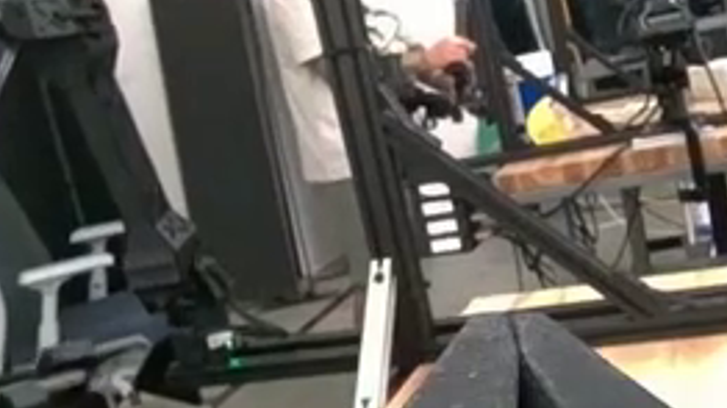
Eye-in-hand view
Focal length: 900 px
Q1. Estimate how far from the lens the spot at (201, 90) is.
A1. approximately 3.94 m

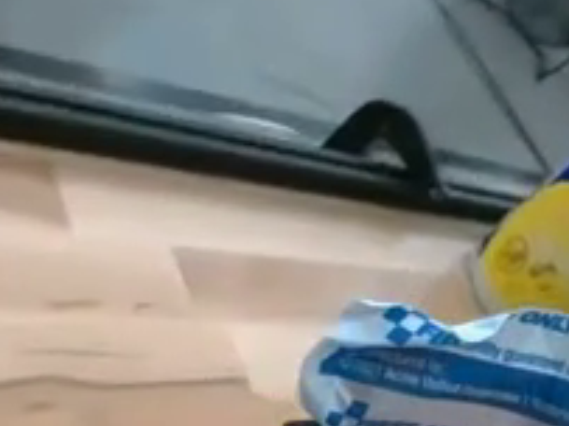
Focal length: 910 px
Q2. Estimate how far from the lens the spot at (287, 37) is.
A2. approximately 2.73 m

